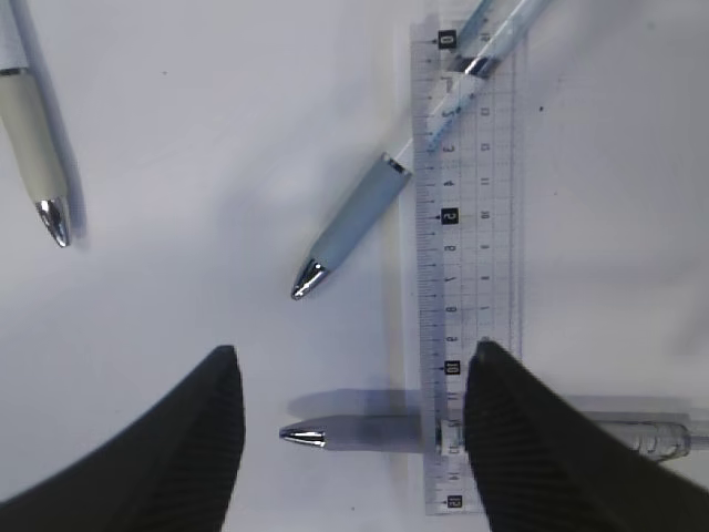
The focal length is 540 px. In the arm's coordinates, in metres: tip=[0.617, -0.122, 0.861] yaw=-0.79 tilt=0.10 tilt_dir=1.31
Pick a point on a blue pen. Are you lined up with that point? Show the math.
Blue pen: pixel (361, 216)
Where the gripper would land: (358, 257)
Error right in the picture ≈ 0.001 m
Error up in the picture ≈ 0.016 m
Picture right, in the arm's axes = (cos(yaw), sin(yaw)) = (cos(-0.79), sin(-0.79)) = (0.704, -0.710)
Picture up, in the arm's axes = (-sin(yaw), cos(yaw)) = (0.710, 0.704)
Move = error right × picture right + error up × picture up = 0.001 × (0.704, -0.710) + 0.016 × (0.710, 0.704) = (0.012, 0.011) m
Target = tip + move = (0.617, -0.122) + (0.012, 0.011) = (0.629, -0.111) m
Distance to move = √(0.012² + 0.011²) = 0.016 m
Lined up (within 0.02 m)? 0.016 < 0.02, so yes
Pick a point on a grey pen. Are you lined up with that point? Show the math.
Grey pen: pixel (372, 432)
Where the gripper would land: (358, 257)
Error right in the picture ≈ 0.005 m
Error up in the picture ≈ -0.059 m
Picture right, in the arm's axes = (cos(yaw), sin(yaw)) = (cos(-0.79), sin(-0.79)) = (0.704, -0.710)
Picture up, in the arm's axes = (-sin(yaw), cos(yaw)) = (0.710, 0.704)
Move = error right × picture right + error up × picture up = 0.005 × (0.704, -0.710) + (-0.059) × (0.710, 0.704) = (-0.038, -0.045) m
Target = tip + move = (0.617, -0.122) + (-0.038, -0.045) = (0.579, -0.167) m
Distance to move = √((-0.038)² + (-0.045)²) = 0.059 m
Lined up (within 0.02 m)? 0.059 ≥ 0.02, so no
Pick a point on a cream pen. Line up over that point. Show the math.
Cream pen: pixel (32, 132)
Where the gripper would land: (358, 257)
Error right in the picture ≈ -0.100 m
Error up in the picture ≈ 0.041 m
Picture right, in the arm's axes = (cos(yaw), sin(yaw)) = (cos(-0.79), sin(-0.79)) = (0.704, -0.710)
Picture up, in the arm's axes = (-sin(yaw), cos(yaw)) = (0.710, 0.704)
Move = error right × picture right + error up × picture up = -0.100 × (0.704, -0.710) + 0.041 × (0.710, 0.704) = (-0.041, 0.100) m
Target = tip + move = (0.617, -0.122) + (-0.041, 0.100) = (0.576, -0.022) m
Distance to move = √((-0.041)² + 0.100²) = 0.108 m
Lined up already (within 0.02 m)? 0.108 ≥ 0.02, so no
